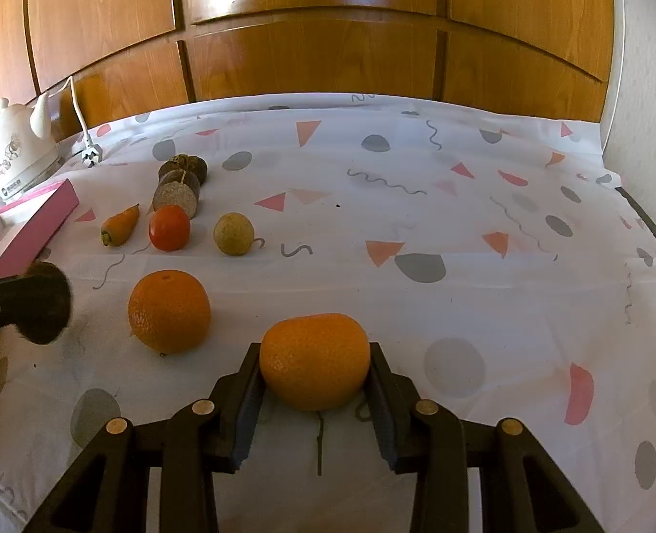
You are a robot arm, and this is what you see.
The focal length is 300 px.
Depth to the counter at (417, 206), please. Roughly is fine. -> approximately 21 centimetres
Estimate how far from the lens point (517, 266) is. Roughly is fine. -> approximately 16 centimetres
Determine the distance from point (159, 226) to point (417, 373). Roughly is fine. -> approximately 17 centimetres
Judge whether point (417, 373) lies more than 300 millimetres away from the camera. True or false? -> false
